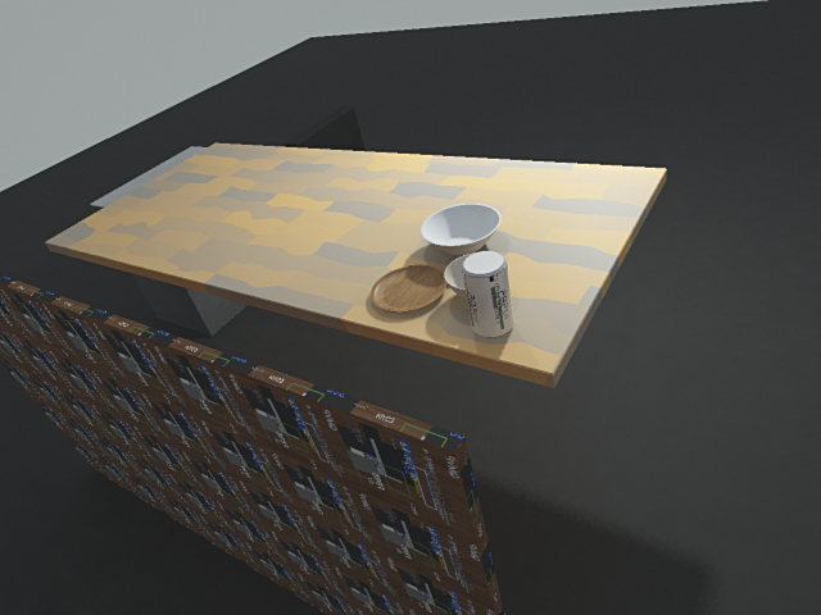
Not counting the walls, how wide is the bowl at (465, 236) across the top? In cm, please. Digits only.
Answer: 15
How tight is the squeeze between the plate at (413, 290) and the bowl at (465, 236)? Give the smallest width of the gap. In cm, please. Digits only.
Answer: 4
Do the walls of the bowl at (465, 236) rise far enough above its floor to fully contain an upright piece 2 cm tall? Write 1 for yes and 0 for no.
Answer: 1
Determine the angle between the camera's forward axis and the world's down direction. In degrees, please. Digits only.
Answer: 53
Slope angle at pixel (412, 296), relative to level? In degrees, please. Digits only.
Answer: 0
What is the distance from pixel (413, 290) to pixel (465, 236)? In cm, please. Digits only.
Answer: 19
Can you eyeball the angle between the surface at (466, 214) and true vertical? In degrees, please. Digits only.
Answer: 39
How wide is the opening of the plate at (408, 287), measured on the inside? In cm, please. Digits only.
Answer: 13
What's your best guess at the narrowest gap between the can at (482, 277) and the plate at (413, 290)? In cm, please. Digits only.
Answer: 8
